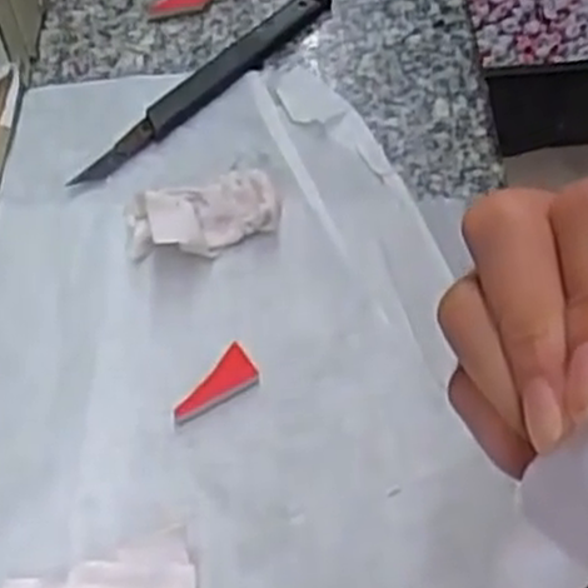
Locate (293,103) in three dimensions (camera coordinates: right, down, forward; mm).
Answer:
(0, -89, 447)

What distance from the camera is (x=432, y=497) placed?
330mm

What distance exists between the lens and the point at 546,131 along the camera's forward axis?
156.9cm

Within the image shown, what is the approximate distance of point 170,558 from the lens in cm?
31.4

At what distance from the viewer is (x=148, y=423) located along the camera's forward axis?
347mm

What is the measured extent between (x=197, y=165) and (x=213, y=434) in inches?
5.43

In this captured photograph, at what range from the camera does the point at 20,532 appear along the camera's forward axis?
12.74 inches

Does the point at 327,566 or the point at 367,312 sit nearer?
the point at 327,566

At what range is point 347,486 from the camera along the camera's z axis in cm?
33.4

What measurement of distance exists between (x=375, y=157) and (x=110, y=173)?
0.385ft

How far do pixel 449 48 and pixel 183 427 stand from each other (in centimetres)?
24.3

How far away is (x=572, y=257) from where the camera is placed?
182 millimetres

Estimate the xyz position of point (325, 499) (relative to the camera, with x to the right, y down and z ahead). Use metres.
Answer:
(0.010, 0.068, 0.331)

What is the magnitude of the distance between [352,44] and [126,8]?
122 mm

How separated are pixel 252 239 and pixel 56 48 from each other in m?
0.168

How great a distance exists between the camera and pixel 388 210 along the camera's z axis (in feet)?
1.346

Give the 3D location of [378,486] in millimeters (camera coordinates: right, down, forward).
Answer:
(28, 64, 333)

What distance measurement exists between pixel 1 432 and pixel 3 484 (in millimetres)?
21

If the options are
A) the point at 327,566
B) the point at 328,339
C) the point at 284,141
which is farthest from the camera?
the point at 284,141

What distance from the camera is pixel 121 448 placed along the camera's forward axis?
1.118 ft

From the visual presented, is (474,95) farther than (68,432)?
Yes

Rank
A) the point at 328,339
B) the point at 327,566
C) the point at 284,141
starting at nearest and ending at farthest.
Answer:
the point at 327,566 → the point at 328,339 → the point at 284,141

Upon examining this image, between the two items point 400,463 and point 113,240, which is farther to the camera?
point 113,240
